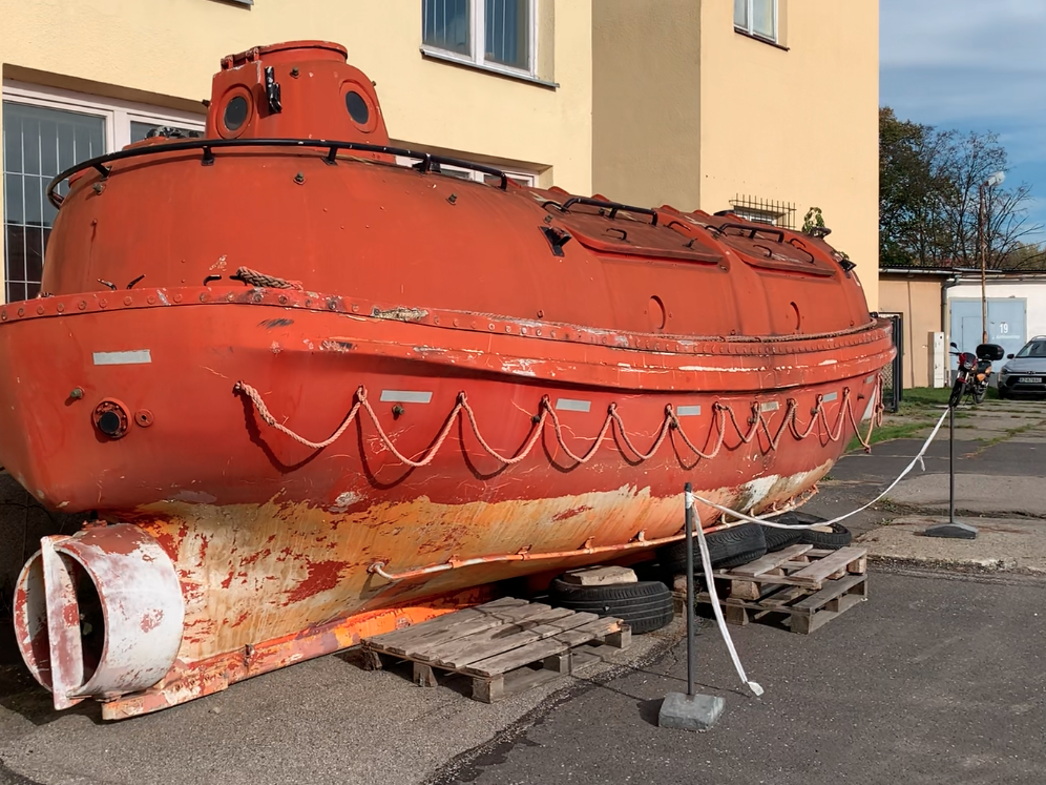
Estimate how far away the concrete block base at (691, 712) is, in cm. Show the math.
Opposite edges: (659, 709), (721, 714)
Actual span: about 23.8 cm
Span in pixels = sqrt((721 - 659)^2 + (714 - 709)^2) = 62 px
Focal length: about 1030 px
Depth = focal length * actual span / span in pixels = 1030 * 23.8 / 62 = 395.4 cm
